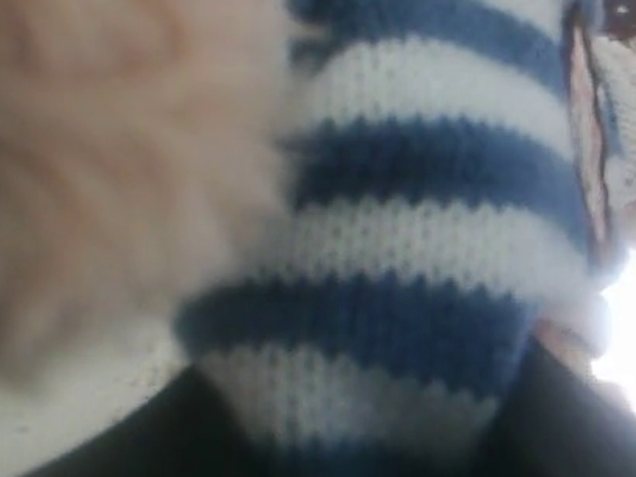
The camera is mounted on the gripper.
Distance from the spot at pixel column 409, row 89 to the spot at pixel column 342, row 248, in inches?

The distance is about 0.8 in.

what's the real distance the spot at pixel column 343, row 262 to the spot at pixel column 473, row 197
[inches]

Somewhere around 0.6 in.

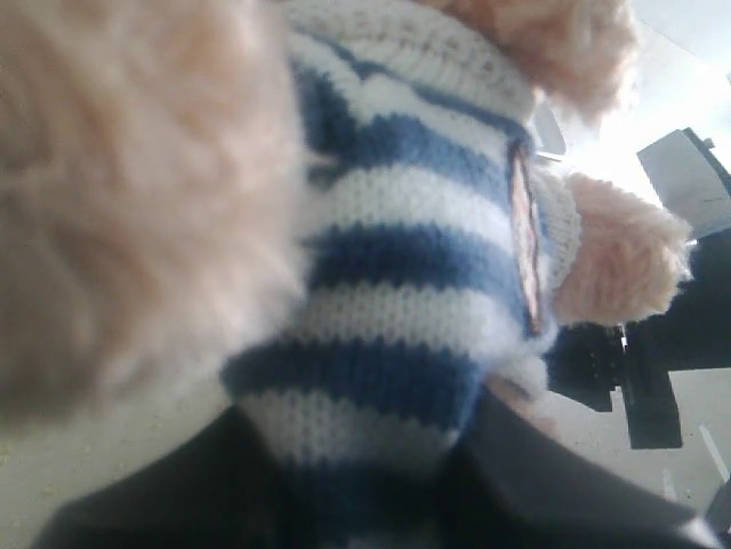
Distance from the spot at pixel column 672, row 120 to the spot at pixel column 199, row 413, in inches?

The distance is about 40.5 in.

what's the real distance the spot at pixel column 719, row 460 to the spot at pixel column 711, row 58
[inches]

Somewhere around 53.0 in.

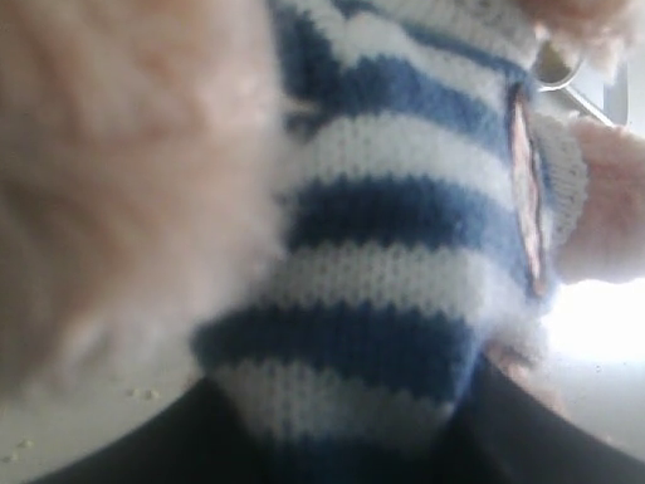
Distance from the spot at pixel column 366, row 360 to the spot at pixel column 395, row 280, in inches?

The distance is about 0.4 in.

what's the real distance the spot at pixel column 326, row 355 to the spot at pixel column 384, row 425
[inches]

Somewhere around 0.5 in.

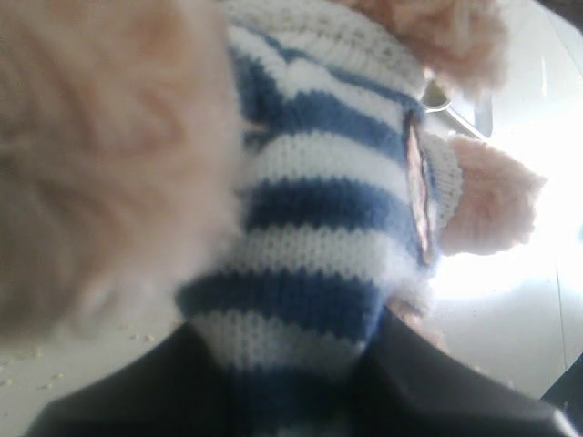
Distance from the spot at pixel column 279, row 212 to the spot at pixel column 104, row 387, in inches?

The distance is about 1.6 in.

what's the real distance the spot at pixel column 496, row 349 to the spot at pixel column 266, row 177
[inches]

Somewhere around 20.3 in.

